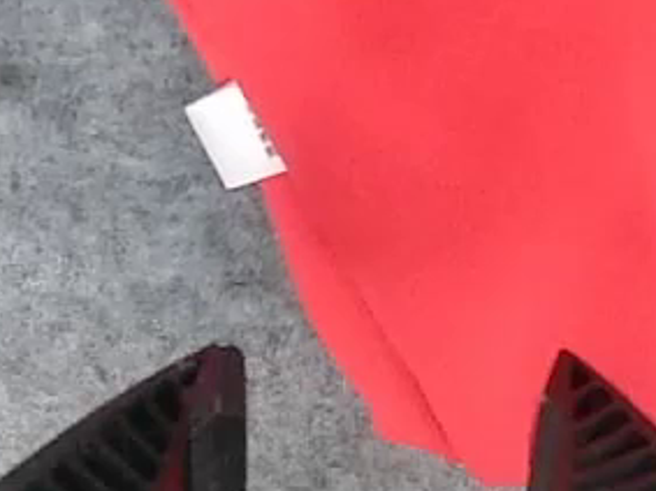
Check: the white tag at pixel [235, 137] nearer than 7 cm to camera? Answer in JSON.
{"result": false}

distance from pixel [548, 355] to the white tag at pixel [235, 137] in cm? Answer in JSON.
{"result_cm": 5.5}

Tell me the distance from the camera to pixel [578, 202]. Answer in cm. Answer in JSON.
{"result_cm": 14.7}

How far from the camera would you say pixel [471, 186] is in cm? Answer in JSON.
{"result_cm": 14.5}

